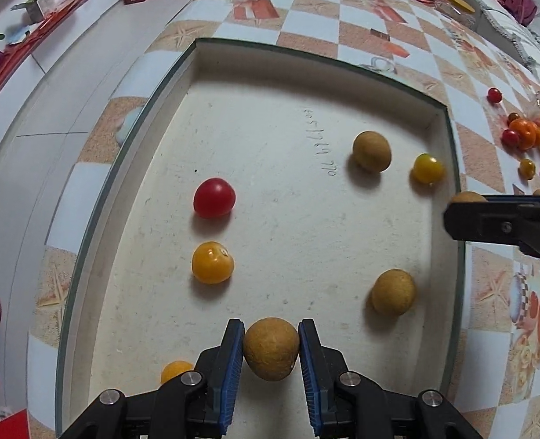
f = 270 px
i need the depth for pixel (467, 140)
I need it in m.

0.212

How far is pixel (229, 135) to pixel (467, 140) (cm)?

22.8

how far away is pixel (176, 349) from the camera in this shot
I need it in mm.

133

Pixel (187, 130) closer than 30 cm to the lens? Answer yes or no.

yes

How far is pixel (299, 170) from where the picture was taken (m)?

0.175

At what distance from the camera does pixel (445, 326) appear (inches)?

5.0

